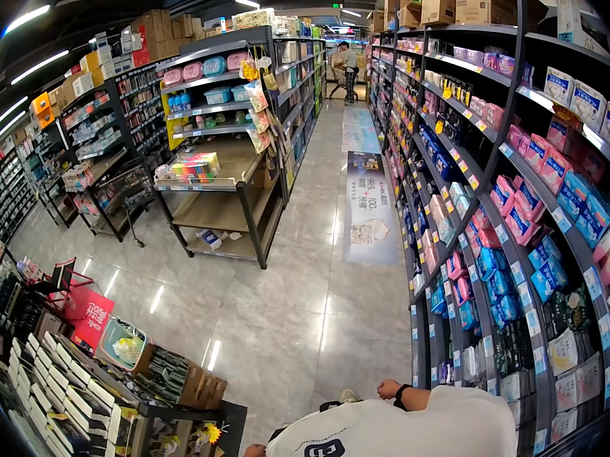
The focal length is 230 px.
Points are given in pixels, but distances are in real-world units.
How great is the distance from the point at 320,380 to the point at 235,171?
1447mm

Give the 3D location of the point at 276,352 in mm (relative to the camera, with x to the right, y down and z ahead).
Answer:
(-198, 856, 1451)

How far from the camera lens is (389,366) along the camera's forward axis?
1.349 meters

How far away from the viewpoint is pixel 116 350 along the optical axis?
3.121 ft

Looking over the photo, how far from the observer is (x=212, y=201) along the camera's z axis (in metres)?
1.730

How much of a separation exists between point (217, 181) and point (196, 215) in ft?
1.733

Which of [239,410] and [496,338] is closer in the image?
[496,338]

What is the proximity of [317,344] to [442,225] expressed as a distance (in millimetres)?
1177

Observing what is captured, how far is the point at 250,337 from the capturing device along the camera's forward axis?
152.8 centimetres

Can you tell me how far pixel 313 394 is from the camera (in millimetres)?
1218

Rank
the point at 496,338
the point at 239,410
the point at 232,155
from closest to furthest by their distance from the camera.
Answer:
the point at 496,338, the point at 239,410, the point at 232,155

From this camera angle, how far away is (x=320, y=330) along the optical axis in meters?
1.643

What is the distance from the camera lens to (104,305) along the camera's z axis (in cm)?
163.6

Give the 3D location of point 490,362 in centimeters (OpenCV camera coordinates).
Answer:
(66.4, 48.6, 53.5)

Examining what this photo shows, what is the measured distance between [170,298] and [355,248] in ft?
5.652

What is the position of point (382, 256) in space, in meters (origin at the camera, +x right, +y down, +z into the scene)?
(0.665, 0.244, 1.928)

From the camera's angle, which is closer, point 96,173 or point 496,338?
point 496,338

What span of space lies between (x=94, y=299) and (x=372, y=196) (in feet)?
11.084

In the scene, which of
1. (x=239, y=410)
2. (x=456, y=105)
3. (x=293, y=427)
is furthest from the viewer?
(x=239, y=410)

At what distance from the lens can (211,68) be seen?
1.181 m

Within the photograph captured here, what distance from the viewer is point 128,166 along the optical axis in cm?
209.7

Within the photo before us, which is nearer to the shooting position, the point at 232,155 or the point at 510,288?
the point at 510,288

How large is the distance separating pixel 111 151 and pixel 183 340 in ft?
7.554
